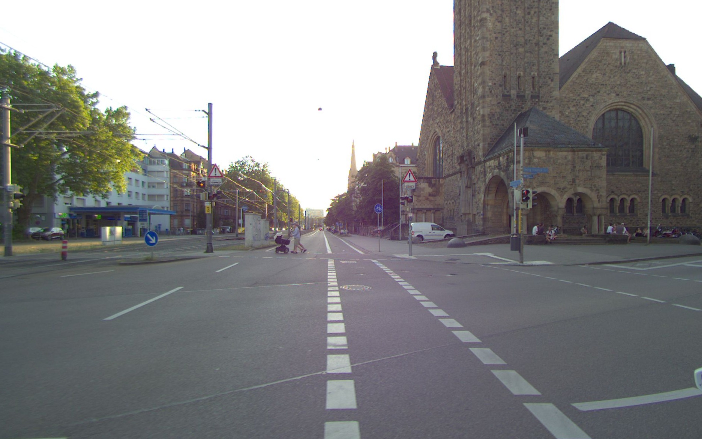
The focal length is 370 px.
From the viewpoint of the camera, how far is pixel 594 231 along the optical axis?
26.7m

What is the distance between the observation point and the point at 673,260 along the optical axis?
14742 mm

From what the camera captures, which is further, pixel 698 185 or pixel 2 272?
pixel 698 185

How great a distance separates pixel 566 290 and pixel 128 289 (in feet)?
31.6

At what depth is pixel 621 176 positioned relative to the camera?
34.9 metres

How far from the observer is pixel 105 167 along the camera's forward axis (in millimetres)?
45514

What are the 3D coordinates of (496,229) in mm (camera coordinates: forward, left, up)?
(31930, -12650, -842)

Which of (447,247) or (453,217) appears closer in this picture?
(447,247)

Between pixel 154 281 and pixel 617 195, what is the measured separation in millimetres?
40257

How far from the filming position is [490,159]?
98.9 ft

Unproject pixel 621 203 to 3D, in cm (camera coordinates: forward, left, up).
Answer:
(3500, -2587, 150)

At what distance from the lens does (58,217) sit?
60.2 meters

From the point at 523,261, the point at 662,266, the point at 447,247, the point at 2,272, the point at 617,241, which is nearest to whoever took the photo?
the point at 2,272

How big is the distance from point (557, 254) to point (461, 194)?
18.4m

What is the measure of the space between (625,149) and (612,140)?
1.60 m

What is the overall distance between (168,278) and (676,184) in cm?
4475

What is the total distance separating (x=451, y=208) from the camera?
3994 cm

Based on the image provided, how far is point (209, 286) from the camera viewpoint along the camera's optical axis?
8.61m

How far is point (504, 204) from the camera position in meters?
32.5

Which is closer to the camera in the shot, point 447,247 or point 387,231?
point 447,247

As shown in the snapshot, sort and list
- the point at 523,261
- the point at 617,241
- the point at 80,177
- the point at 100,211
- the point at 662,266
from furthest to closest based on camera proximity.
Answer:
the point at 100,211
the point at 80,177
the point at 617,241
the point at 523,261
the point at 662,266

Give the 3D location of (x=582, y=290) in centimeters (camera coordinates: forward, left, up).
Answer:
(810, -513, -151)

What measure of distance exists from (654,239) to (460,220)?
14.5 m
